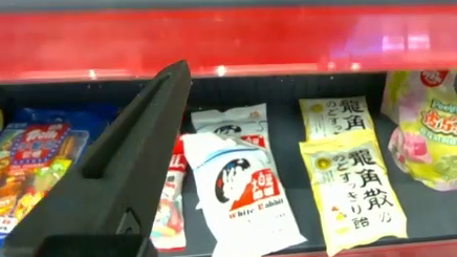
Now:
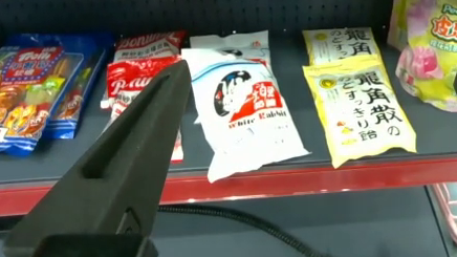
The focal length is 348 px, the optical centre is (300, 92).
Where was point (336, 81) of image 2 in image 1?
[331, 161]
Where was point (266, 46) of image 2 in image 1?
[264, 118]
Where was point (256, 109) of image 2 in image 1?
[255, 199]
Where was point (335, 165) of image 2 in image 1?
[330, 254]
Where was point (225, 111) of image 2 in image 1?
[226, 198]
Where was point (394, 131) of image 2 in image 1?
[386, 218]
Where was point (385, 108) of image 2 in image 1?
[377, 192]
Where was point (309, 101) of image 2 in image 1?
[305, 179]
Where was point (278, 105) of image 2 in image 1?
[275, 193]
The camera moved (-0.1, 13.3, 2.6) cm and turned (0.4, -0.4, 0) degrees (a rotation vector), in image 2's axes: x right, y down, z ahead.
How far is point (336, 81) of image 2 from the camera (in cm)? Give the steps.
In image 1: (331, 161)
Lens distortion: small
Corrected for the turn = (331, 161) rotated by (-0.4, 0.4, 0) degrees = (333, 164)
Parallax in y = 164 - 81 = 83 px
Pixels from centre = 164 - 92 = 72 px
Depth = (focal length · move down - pixels from centre · move ahead) / parallax = (348 · 13.3 - 72 · 2.6) / 83 = (4628.4 - 187.2) / 83 = 4441.2 / 83 = 53.5 cm
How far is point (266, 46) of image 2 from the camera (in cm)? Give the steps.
In image 1: (264, 118)
Lens distortion: small
Corrected for the turn = (264, 118) rotated by (-0.4, 0.4, 0) degrees = (266, 120)
Parallax in y = 120 - 46 = 74 px
Pixels from centre = 120 - 92 = 28 px
Depth = (focal length · move down - pixels from centre · move ahead) / parallax = (348 · 13.3 - 28 · 2.6) / 74 = (4628.4 - 72.8) / 74 = 4555.6 / 74 = 61.6 cm
